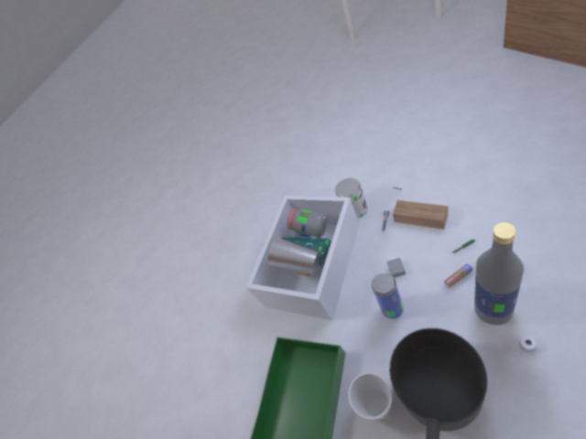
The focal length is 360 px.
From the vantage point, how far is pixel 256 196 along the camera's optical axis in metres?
1.289

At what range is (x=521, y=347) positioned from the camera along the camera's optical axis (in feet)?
2.389

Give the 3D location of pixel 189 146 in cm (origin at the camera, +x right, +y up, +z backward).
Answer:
(-47.6, 33.3, -165.7)

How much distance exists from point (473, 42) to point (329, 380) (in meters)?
1.332

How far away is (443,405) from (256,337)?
0.462 m

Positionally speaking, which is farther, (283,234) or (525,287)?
(283,234)

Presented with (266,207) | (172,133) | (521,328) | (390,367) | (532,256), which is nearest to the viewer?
(390,367)

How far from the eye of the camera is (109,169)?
179.3 centimetres

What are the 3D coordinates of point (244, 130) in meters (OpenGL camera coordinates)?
(-0.214, 0.389, -1.578)

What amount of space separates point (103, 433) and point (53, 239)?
3.213ft

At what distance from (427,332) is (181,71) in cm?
210.3

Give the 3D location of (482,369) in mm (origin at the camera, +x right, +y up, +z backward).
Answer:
(351, -279, -671)

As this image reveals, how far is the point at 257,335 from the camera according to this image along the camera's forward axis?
3.136 feet

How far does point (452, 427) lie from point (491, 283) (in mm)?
272

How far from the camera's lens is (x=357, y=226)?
104.4cm

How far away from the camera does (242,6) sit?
2.547 m

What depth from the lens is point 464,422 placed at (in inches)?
25.10

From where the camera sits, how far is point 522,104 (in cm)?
111.2

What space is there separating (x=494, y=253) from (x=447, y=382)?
30.3cm

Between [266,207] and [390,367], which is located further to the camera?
[266,207]

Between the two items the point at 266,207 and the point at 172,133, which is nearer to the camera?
the point at 266,207

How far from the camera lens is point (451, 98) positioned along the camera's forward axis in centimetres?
123.9

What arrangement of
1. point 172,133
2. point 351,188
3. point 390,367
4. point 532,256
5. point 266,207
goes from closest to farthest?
point 390,367
point 532,256
point 351,188
point 266,207
point 172,133
